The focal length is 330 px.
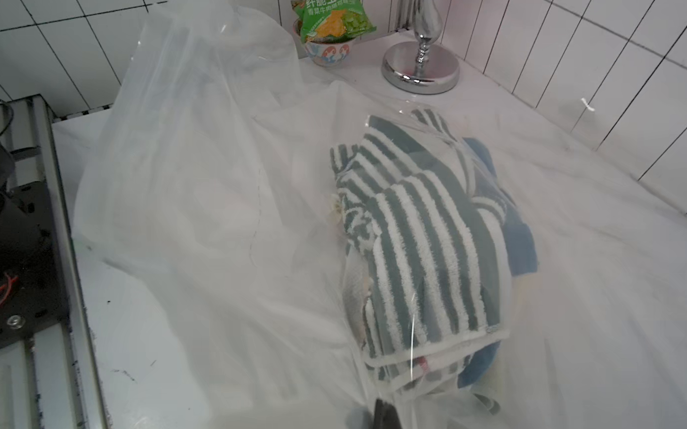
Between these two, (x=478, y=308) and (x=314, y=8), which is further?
(x=314, y=8)

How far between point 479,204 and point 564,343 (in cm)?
19.6

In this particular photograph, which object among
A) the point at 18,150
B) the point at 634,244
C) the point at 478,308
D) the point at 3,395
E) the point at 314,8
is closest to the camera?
the point at 478,308

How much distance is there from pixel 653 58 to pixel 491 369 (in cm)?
47.1

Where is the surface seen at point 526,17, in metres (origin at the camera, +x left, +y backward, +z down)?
(-0.327, -0.586, -0.325)

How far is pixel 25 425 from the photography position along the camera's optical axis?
0.939 feet

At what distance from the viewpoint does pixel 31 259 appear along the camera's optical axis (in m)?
0.37

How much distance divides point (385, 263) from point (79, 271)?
0.34 metres

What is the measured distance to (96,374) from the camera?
31.4 centimetres

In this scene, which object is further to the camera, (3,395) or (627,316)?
(627,316)

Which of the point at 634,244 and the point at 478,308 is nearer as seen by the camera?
the point at 478,308

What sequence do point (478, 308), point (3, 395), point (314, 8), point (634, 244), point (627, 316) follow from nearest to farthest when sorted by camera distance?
point (478, 308) → point (3, 395) → point (627, 316) → point (634, 244) → point (314, 8)

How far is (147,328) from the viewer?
339mm

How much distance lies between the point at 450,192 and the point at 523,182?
28.2 centimetres

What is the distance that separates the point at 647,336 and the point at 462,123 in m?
0.39

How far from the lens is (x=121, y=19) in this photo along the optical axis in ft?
1.85

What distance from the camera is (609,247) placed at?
0.42 metres

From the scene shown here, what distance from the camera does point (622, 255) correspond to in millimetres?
407

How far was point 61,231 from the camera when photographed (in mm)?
407

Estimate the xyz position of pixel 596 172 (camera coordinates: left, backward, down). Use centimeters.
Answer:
(-41.5, -51.5, -6.4)

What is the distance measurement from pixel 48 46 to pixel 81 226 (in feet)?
0.99

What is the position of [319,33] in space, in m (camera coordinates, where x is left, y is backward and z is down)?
(0.038, -0.611, -0.293)

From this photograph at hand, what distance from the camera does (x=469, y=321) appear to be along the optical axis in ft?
0.75
